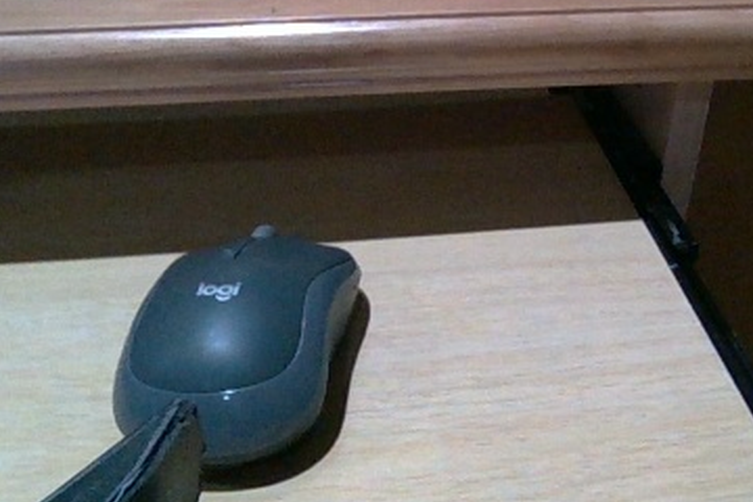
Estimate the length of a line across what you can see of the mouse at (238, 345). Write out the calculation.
True size ≈ 5.2 cm
Edges: (138, 312), (327, 375)
Apparent size = sqrt((327 - 138)^2 + (375 - 312)^2) = 199 px
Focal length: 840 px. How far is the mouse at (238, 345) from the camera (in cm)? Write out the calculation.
Distance = focal length * true size / apparent size = 840 * 5.2 / 199 = 21.9 cm
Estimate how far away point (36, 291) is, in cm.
28.3
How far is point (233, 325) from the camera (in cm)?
20.5
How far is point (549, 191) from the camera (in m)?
0.337
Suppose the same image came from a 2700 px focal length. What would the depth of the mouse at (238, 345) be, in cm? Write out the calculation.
Distance = focal length * true size / apparent size = 2700 * 5.2 / 199 = 70.6 cm
